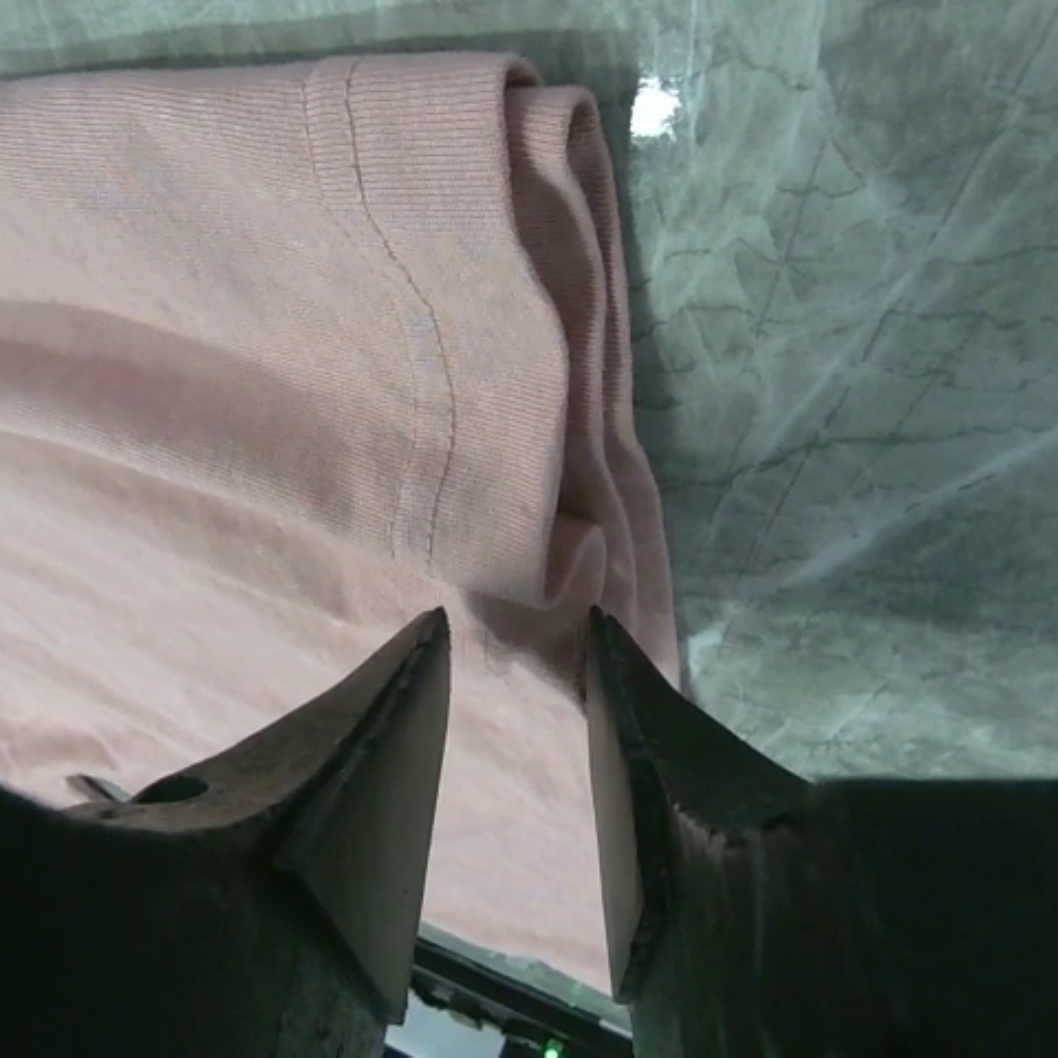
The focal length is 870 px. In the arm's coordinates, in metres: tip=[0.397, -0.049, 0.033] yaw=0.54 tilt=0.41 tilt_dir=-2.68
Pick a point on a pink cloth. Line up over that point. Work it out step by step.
Pink cloth: at (228, 369)
Going straight down, the gripper lands at: (518, 626)
Offset right in the picture ≈ -0.059 m
Offset up in the picture ≈ 0.030 m
Picture right, in the arm's axes = (cos(yaw), sin(yaw)) = (cos(0.54), sin(0.54)) = (0.858, 0.514)
Picture up, in the arm's axes = (-sin(yaw), cos(yaw)) = (-0.514, 0.858)
Move = offset right · picture right + offset up · picture up = -0.059 · (0.858, 0.514) + 0.030 · (-0.514, 0.858) = (-0.066, -0.005) m
Target = tip + move = (0.397, -0.049) + (-0.066, -0.005) = (0.331, -0.054) m
Length of the move = √((-0.066)² + (-0.005)²) = 0.066 m
Lined up before moving (within 0.02 m)? 0.066 ≥ 0.02, so no
